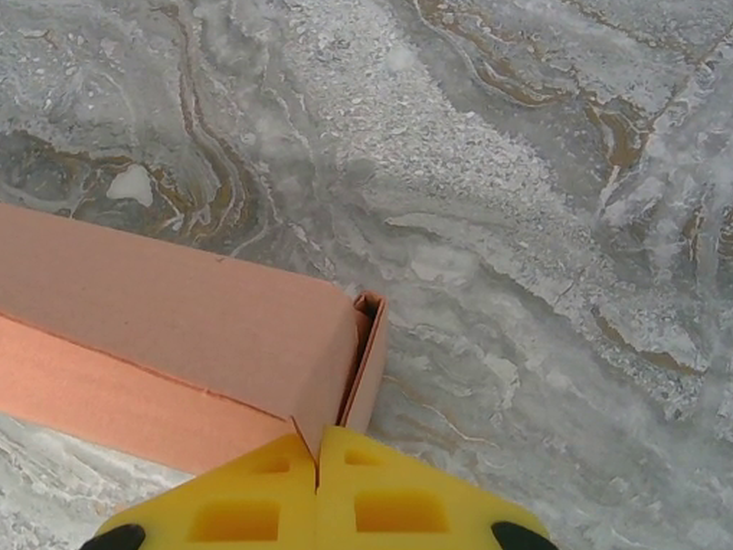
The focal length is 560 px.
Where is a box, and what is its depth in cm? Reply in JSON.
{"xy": [174, 356], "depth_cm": 9.1}
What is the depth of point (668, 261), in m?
0.201
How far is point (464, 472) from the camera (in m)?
0.190
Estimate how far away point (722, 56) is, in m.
0.221
